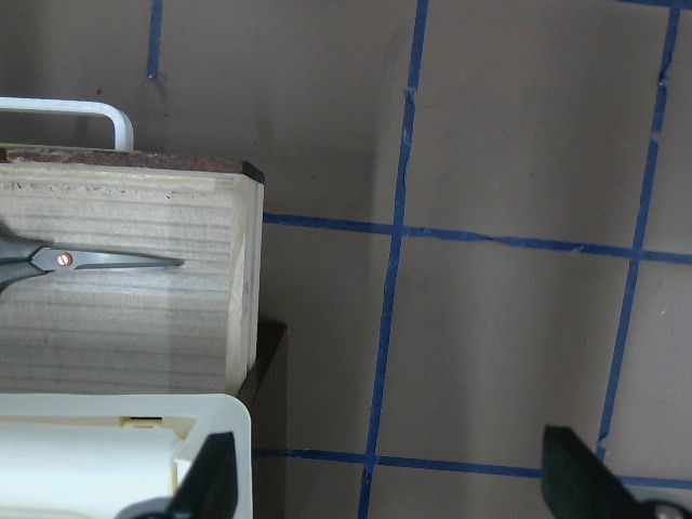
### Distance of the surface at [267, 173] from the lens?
About 19.0 in.

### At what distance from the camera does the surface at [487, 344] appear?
Maybe 20.0 in.

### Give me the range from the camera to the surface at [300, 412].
It's roughly 20.2 in from the lens.

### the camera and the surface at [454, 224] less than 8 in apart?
no

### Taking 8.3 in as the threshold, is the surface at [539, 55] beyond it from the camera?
yes

